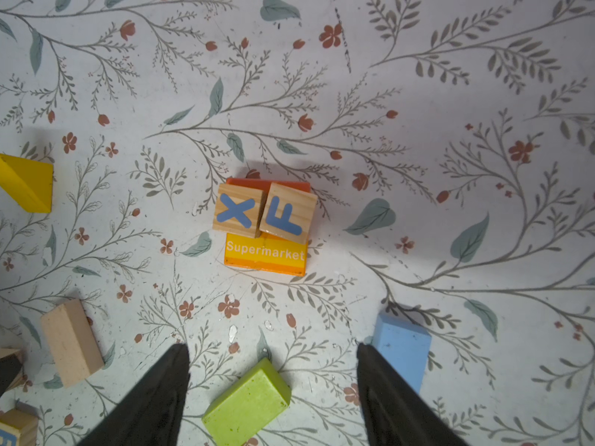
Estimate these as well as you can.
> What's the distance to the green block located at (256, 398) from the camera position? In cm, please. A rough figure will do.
Roughly 17 centimetres from the viewpoint.
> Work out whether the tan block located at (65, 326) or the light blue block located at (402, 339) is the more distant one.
My answer is the tan block.
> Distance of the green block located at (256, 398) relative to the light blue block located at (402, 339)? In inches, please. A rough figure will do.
Best guess: 4 inches.
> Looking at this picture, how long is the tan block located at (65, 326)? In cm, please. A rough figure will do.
close to 6 centimetres
